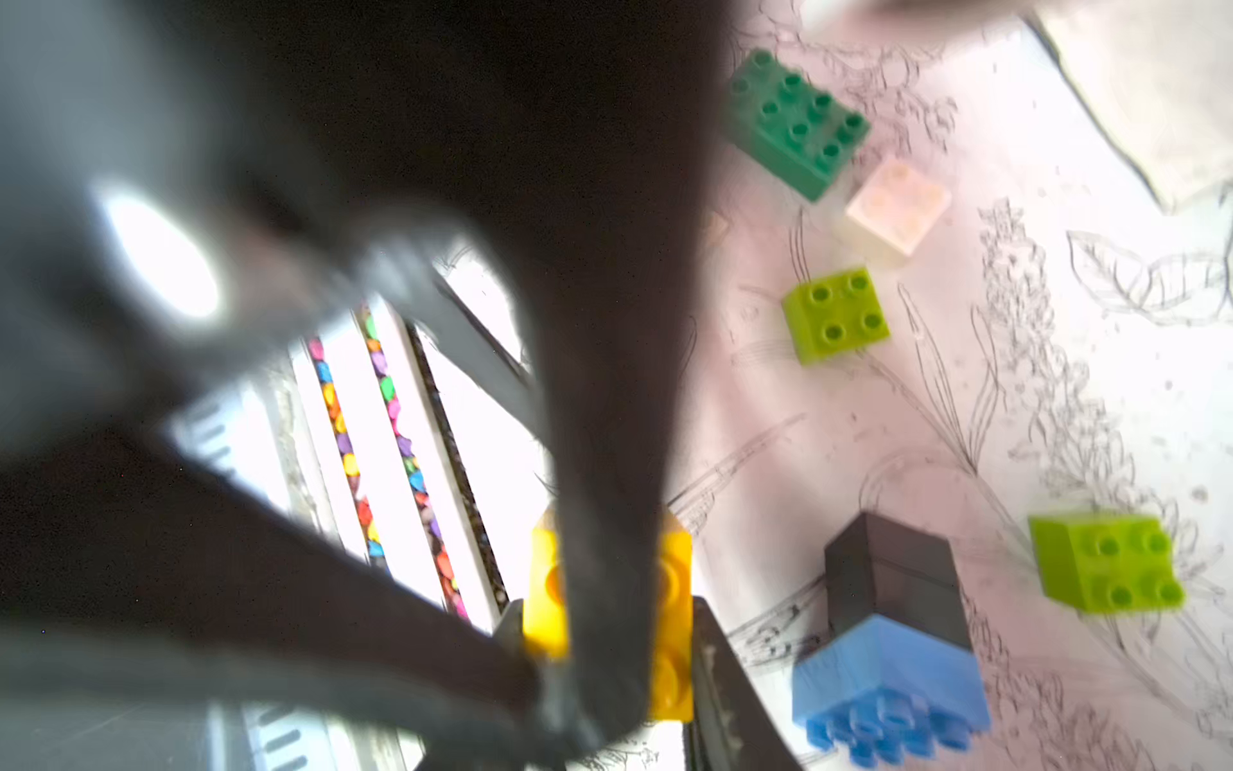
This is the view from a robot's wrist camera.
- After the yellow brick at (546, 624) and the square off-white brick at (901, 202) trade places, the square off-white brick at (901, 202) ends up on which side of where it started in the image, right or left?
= left
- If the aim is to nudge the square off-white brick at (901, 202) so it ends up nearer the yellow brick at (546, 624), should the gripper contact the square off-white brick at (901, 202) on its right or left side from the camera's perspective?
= right
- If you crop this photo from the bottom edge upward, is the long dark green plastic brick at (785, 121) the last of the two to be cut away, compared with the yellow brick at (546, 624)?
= yes
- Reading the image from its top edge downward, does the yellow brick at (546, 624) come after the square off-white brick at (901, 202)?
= yes
